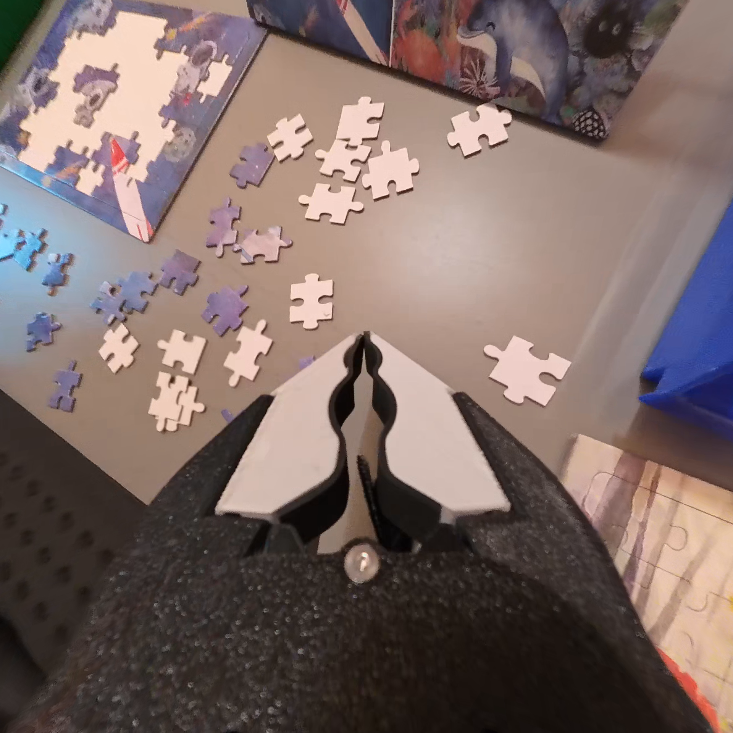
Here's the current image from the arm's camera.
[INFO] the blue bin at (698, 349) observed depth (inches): 5
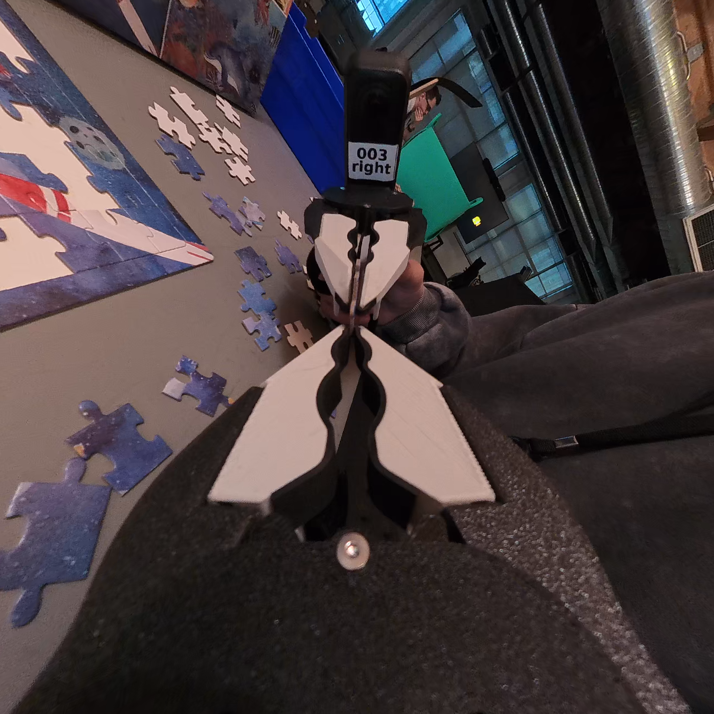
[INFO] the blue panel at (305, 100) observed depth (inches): 18
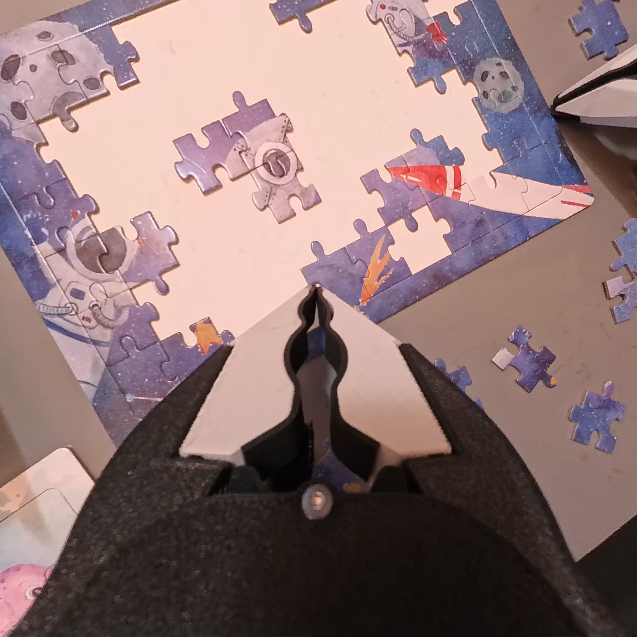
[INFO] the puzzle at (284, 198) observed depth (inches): 6
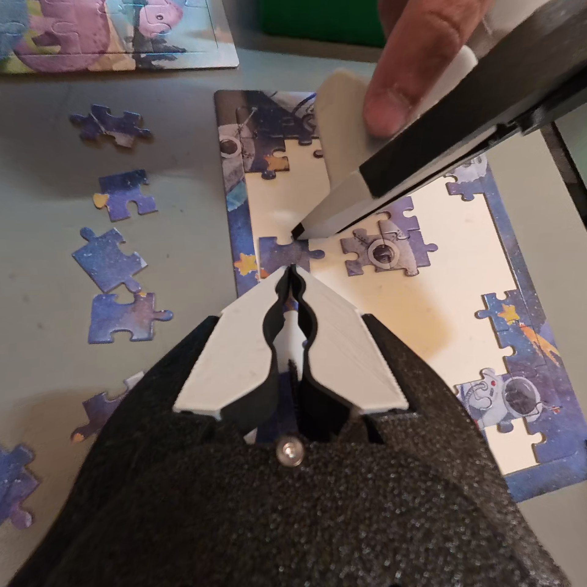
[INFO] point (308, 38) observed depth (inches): 8
